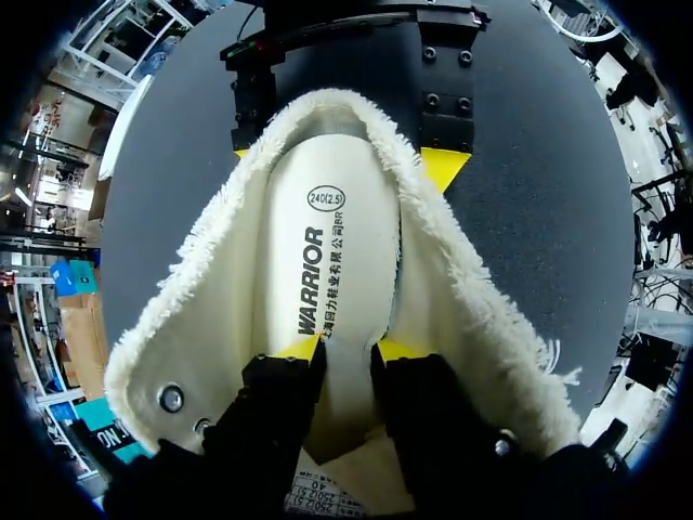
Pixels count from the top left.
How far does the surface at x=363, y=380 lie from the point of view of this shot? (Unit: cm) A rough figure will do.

around 9 cm

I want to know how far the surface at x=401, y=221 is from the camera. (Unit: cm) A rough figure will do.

around 9 cm

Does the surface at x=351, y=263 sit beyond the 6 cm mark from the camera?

yes

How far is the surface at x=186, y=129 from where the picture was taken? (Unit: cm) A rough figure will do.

around 16 cm

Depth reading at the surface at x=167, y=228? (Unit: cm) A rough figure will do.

around 16 cm

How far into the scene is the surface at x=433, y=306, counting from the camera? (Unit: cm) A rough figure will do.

around 8 cm

